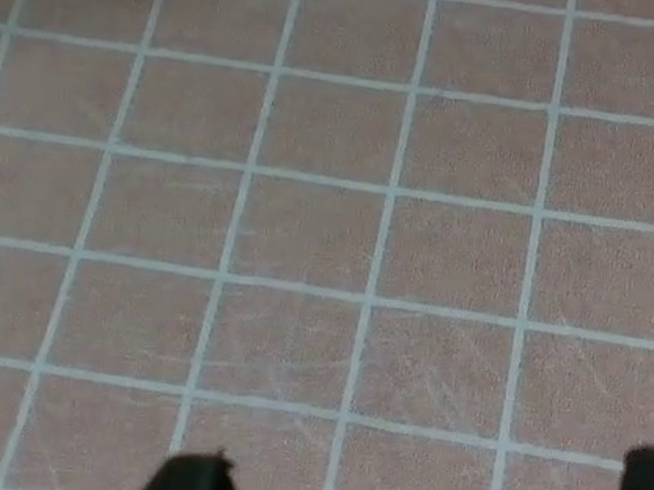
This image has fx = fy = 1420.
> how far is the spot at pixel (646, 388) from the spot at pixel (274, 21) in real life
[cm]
About 18.1 centimeters.
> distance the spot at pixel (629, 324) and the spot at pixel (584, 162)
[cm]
I get 5.8 centimeters.
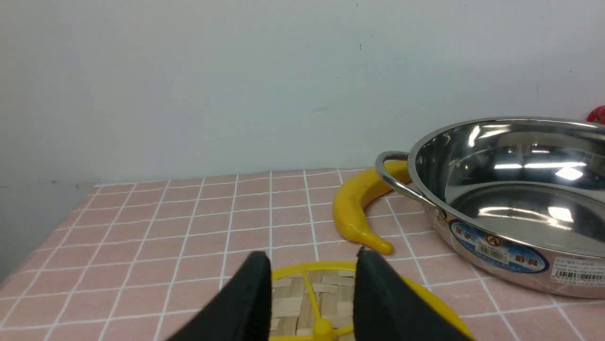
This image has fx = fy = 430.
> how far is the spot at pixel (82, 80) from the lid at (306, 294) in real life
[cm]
About 37.6 centimeters.
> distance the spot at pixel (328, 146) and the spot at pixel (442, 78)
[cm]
I get 16.5 centimeters.
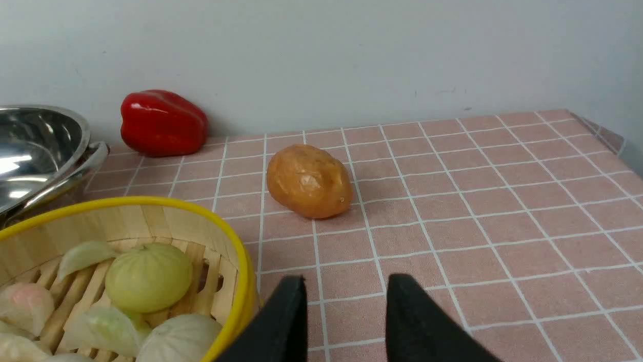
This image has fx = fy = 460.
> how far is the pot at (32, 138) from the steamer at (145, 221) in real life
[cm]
About 23.0 centimeters.
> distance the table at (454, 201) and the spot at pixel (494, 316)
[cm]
I get 13.8 centimeters.
